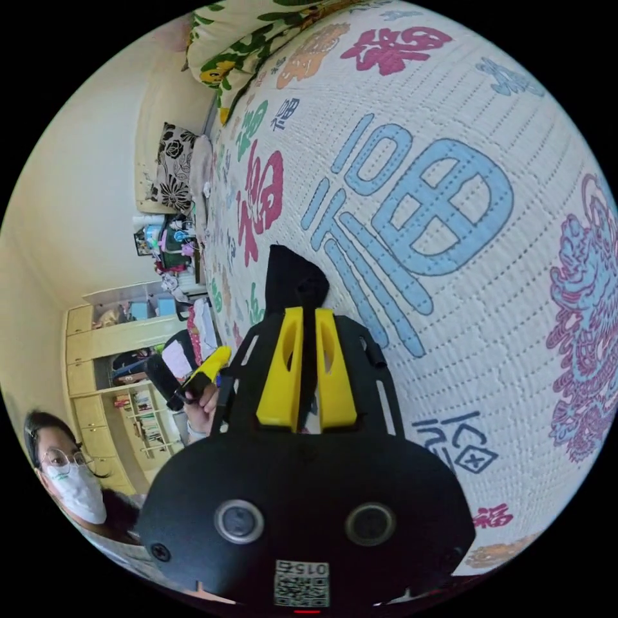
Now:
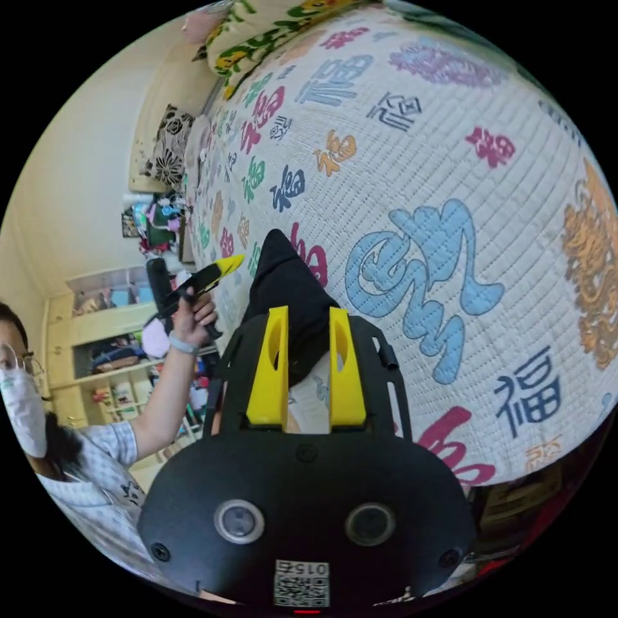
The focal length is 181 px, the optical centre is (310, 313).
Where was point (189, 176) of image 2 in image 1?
[197, 206]
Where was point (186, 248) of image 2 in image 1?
[202, 272]
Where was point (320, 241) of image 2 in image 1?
hidden
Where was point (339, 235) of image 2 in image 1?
hidden
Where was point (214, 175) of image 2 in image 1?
[218, 233]
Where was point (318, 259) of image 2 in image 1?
hidden
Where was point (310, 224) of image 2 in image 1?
hidden
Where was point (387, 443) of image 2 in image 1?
on the gripper
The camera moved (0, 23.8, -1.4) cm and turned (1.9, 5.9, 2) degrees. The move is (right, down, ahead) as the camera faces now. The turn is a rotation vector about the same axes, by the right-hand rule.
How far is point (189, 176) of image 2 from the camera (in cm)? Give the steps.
Same point in image 1: (197, 206)
Lens distortion: too large to triangulate
Depth ≈ 63.8 cm
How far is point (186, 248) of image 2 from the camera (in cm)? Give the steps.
Same point in image 1: (202, 272)
Lens distortion: too large to triangulate
Depth ≈ 105.2 cm
